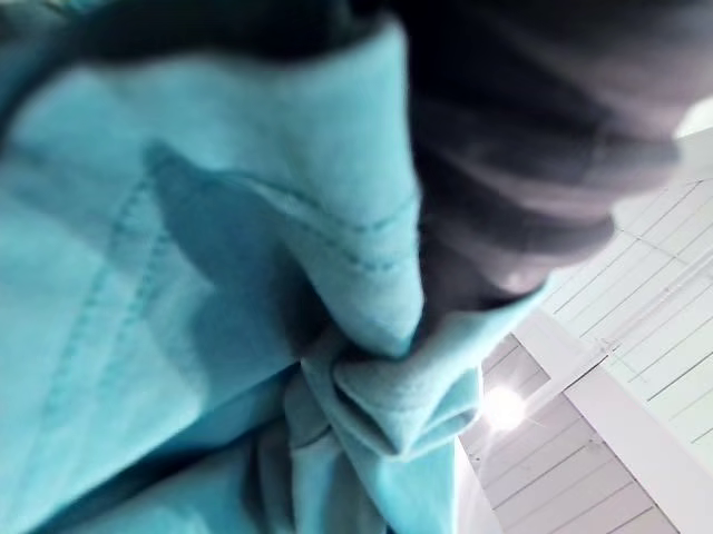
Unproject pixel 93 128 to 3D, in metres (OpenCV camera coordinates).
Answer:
(-0.039, -0.021, 0.048)

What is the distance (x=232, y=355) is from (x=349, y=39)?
0.059 metres

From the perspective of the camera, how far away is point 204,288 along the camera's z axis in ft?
0.207

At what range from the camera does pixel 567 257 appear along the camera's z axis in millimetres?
62

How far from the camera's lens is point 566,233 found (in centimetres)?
6.1

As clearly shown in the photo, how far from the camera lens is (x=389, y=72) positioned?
0.042 m

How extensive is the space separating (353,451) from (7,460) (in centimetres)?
5.8

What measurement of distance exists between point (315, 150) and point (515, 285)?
0.143ft

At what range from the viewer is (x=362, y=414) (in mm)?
68

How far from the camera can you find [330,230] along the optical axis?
0.181ft

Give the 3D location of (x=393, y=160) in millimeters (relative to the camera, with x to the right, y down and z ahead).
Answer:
(4, -17, 49)

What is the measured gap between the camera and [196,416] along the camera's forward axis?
68 millimetres

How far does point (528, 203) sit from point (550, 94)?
0.017 m

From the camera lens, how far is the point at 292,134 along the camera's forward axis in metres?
0.047

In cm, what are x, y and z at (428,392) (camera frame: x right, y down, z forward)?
(1.2, 2.2, 6.3)

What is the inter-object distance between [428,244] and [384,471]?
51mm

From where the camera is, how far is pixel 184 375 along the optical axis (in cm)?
6.6

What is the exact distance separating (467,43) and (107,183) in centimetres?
5.7
